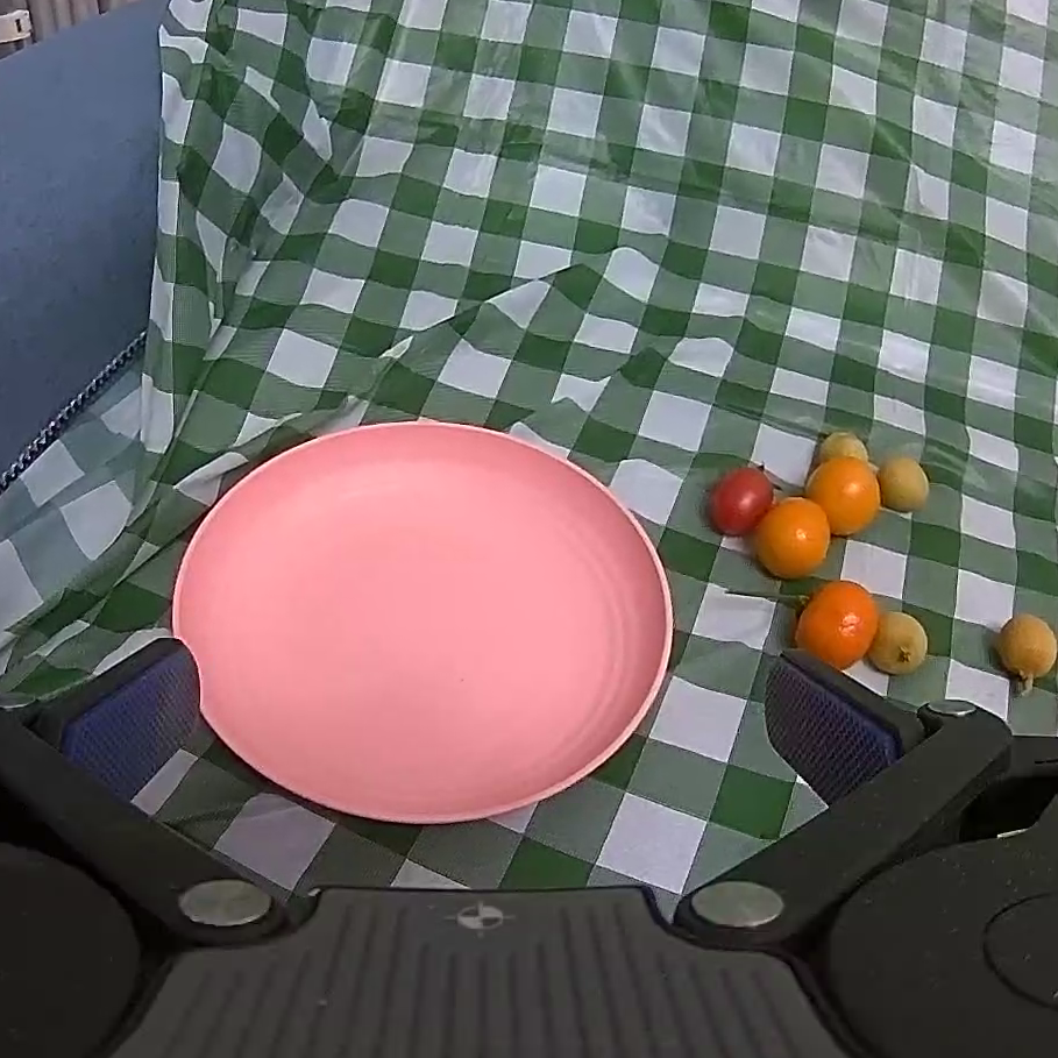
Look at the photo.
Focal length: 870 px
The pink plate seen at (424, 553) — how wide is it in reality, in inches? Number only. 7.7
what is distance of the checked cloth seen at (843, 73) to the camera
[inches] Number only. 20.1
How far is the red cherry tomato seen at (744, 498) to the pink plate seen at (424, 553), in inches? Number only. 6.0
